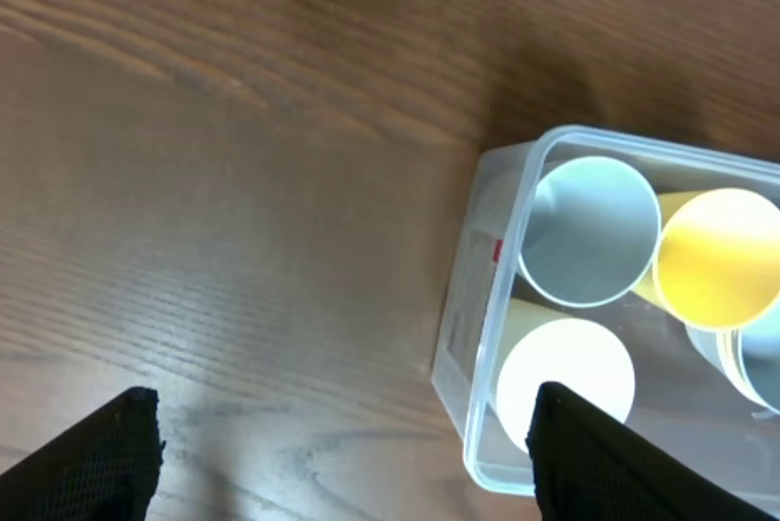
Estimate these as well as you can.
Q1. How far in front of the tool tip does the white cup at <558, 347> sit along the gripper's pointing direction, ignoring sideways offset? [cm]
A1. Looks like 14.9 cm.

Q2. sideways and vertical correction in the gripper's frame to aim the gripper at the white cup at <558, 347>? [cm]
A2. The gripper should go 11.4 cm to the right and 10.7 cm down.

